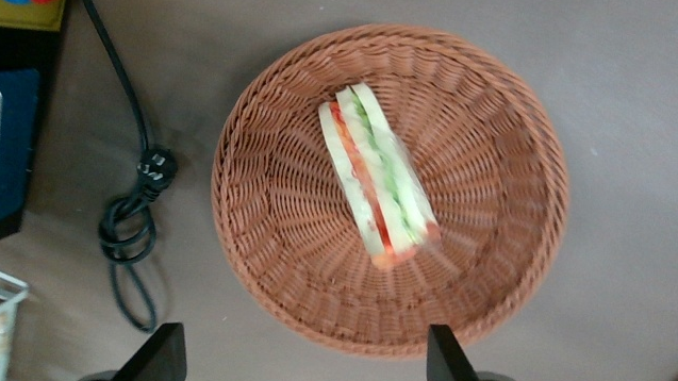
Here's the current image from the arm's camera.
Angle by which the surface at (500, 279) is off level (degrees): 56
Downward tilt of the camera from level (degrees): 70
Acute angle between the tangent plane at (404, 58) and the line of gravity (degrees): 31
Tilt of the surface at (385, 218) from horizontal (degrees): 40
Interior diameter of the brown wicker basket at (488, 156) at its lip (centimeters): 27.3
